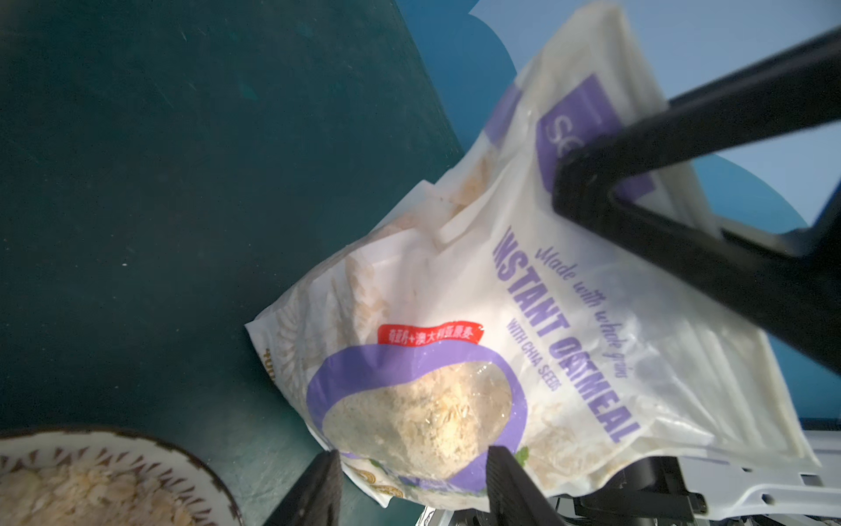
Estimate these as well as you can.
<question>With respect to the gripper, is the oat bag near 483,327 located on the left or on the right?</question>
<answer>Right.</answer>
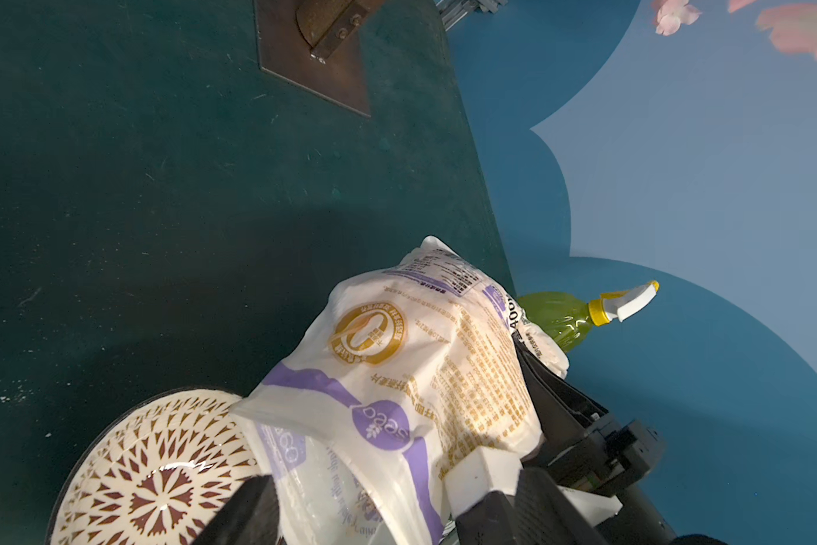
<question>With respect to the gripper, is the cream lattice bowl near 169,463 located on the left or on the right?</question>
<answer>Left.</answer>
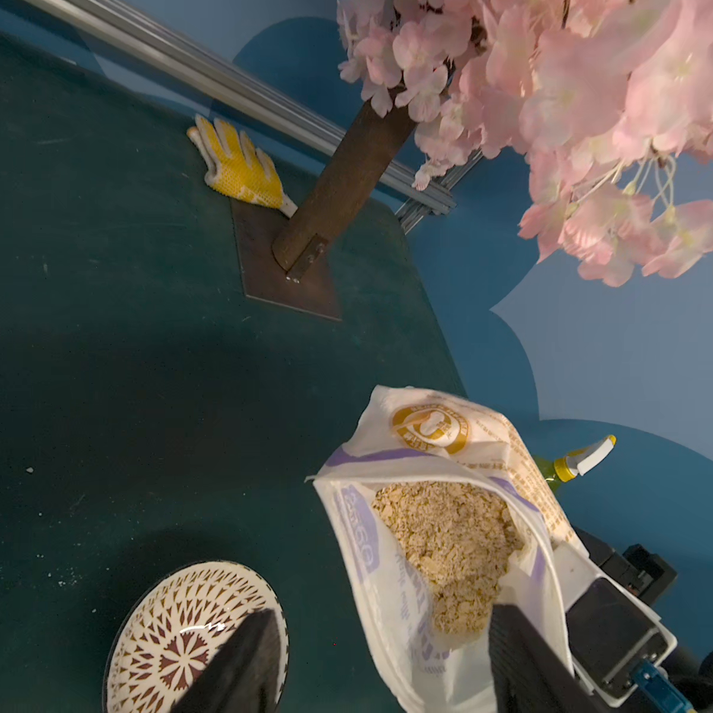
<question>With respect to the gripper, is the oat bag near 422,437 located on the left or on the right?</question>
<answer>Right.</answer>
